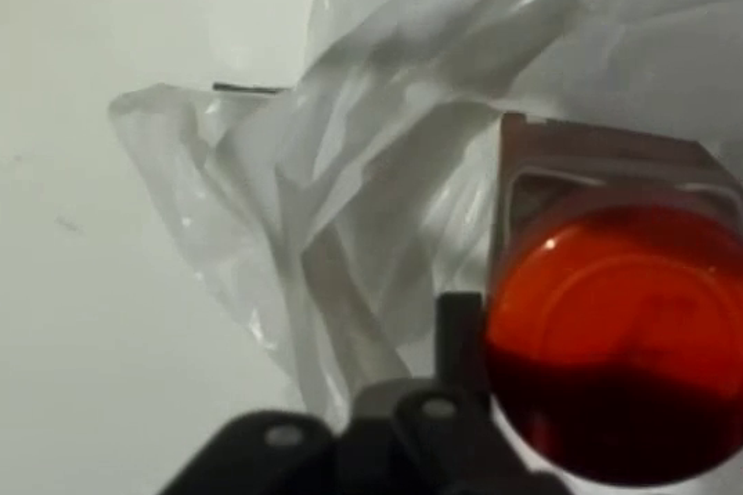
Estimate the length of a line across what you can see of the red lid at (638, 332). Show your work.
True size ≈ 4.2 cm
Edges: (630, 204), (648, 484)
Size in the image = √((648 - 630)² + (484 - 204)²) = 281 px
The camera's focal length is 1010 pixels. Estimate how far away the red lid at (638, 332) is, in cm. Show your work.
Depth = focal length · true size / size in the image = 1010 · 4.2 / 281 = 15.1 cm
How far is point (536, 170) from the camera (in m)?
0.177
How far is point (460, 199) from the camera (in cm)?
20.6
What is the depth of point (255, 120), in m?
0.188
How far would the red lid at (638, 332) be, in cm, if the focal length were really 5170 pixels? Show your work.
Depth = focal length · true size / size in the image = 5170 · 4.2 / 281 = 77.3 cm
